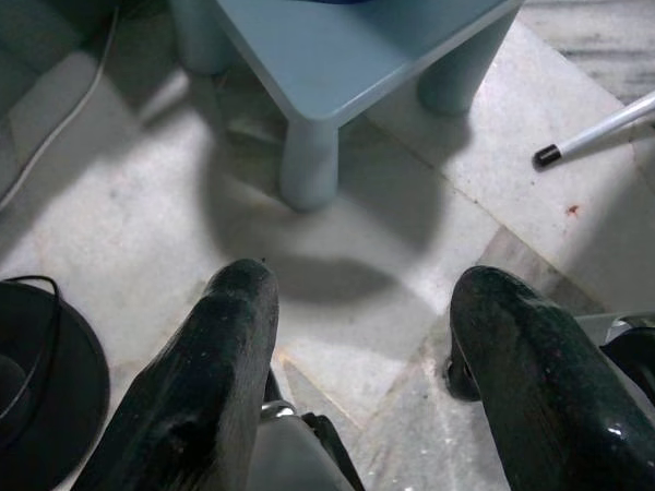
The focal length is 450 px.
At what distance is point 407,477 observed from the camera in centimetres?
62.4

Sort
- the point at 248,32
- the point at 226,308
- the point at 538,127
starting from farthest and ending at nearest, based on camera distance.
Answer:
the point at 538,127
the point at 248,32
the point at 226,308

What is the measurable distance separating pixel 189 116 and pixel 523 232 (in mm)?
549

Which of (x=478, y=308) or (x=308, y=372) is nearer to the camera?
(x=478, y=308)

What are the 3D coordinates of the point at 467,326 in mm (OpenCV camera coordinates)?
(30, 18, 94)

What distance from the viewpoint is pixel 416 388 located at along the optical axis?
0.641 meters

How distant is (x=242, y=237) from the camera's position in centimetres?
66.7

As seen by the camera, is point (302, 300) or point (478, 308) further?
point (302, 300)

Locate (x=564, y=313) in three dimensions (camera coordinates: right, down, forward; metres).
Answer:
(0.039, 0.011, 0.071)

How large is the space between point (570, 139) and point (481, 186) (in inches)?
6.01

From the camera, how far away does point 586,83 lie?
72.0 centimetres

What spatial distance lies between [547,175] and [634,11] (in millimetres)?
342

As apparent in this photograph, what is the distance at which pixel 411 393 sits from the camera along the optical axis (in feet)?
2.099

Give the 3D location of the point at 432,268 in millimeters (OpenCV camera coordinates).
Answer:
(161, 37, 667)

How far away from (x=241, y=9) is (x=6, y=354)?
534mm

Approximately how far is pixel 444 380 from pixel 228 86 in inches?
21.96

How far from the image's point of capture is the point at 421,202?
67.8 cm

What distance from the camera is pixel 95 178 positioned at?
0.657 meters

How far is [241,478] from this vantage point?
0.241ft

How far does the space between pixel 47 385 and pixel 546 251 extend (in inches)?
29.36

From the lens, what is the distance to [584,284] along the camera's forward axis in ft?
2.236

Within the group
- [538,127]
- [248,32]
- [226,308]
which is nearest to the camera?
[226,308]
